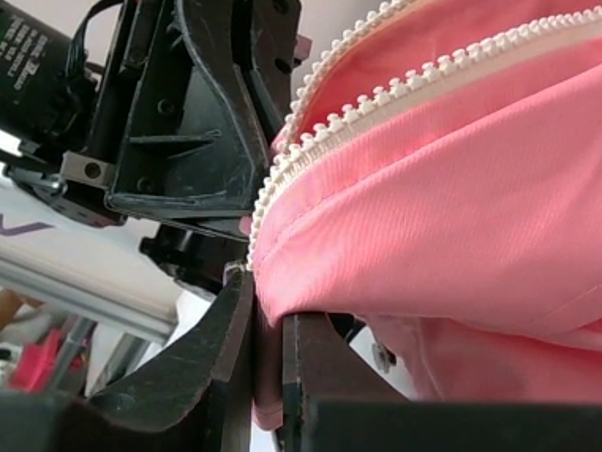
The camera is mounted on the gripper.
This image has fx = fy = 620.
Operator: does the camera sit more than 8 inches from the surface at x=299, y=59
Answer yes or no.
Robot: Yes.
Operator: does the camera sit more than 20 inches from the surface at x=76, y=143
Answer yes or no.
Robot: No.
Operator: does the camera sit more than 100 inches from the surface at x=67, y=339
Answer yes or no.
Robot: No.
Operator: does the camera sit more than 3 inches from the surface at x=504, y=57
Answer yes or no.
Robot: Yes.
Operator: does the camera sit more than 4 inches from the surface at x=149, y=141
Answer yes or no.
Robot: Yes.
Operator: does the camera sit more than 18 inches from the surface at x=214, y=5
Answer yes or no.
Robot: No.
